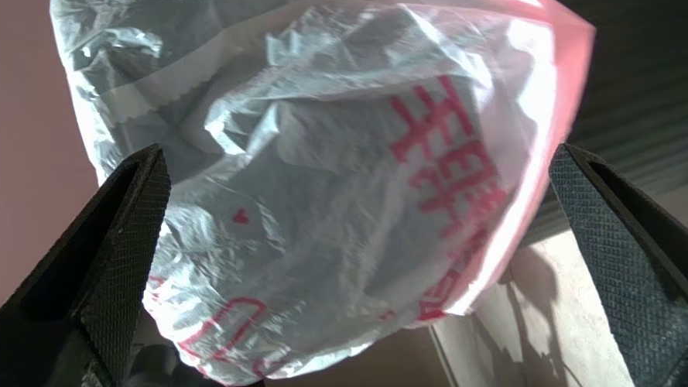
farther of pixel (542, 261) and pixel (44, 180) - pixel (44, 180)
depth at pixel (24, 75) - 29 inches
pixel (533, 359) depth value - 25 inches
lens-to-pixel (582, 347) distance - 19 inches
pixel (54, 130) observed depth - 30 inches
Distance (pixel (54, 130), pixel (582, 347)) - 31 inches
